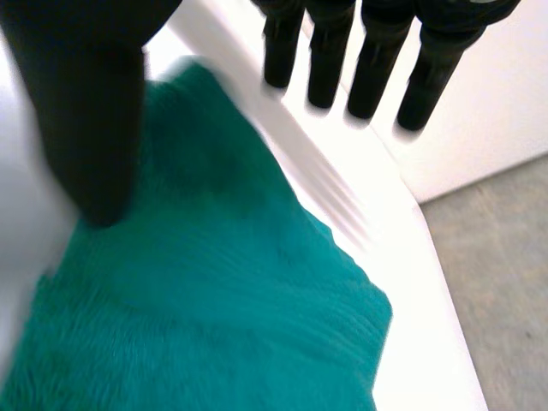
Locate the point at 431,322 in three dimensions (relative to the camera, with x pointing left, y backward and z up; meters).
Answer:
(-0.229, -0.478, -0.171)

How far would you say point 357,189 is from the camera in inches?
17.54

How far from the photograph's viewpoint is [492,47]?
1.904 ft

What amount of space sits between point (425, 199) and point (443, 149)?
15.8 cm

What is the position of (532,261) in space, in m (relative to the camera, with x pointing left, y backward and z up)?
(-0.498, -0.637, -0.112)

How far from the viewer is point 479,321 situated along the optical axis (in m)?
0.636

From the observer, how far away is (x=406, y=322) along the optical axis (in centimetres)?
38.5

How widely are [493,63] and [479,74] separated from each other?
27 mm

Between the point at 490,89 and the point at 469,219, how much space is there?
288 mm

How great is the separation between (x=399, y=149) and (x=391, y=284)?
42.9cm

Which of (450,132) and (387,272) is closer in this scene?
(387,272)

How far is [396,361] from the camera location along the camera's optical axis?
1.023 ft

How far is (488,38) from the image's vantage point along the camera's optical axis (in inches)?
22.47

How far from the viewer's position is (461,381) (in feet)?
1.578

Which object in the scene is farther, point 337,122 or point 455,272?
point 455,272

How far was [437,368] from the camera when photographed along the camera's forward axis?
40.5 centimetres

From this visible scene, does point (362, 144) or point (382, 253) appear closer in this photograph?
point (382, 253)
